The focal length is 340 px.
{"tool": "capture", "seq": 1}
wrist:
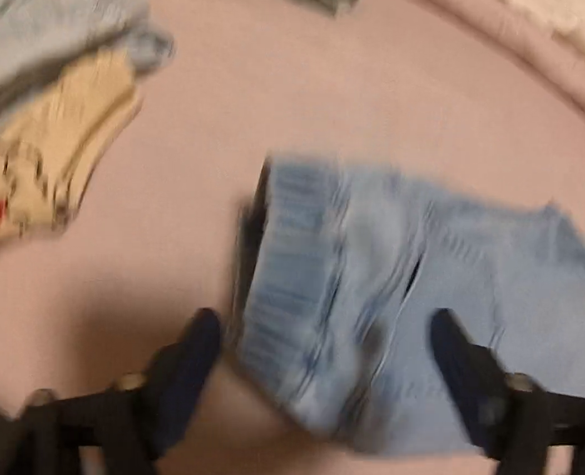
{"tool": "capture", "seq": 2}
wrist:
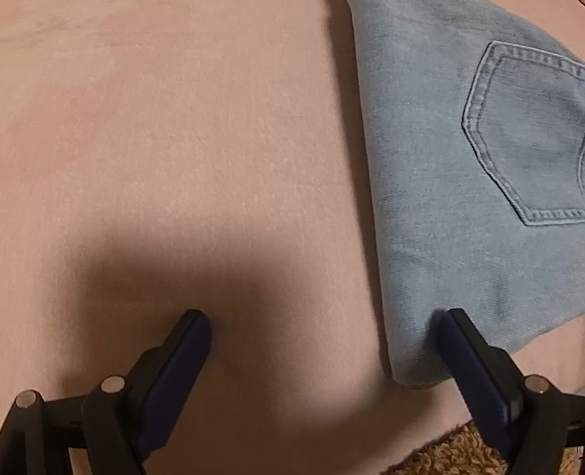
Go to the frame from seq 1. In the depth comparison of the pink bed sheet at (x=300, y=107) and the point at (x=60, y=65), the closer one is the point at (x=60, y=65).
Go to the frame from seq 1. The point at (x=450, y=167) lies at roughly 262 millimetres from the camera.
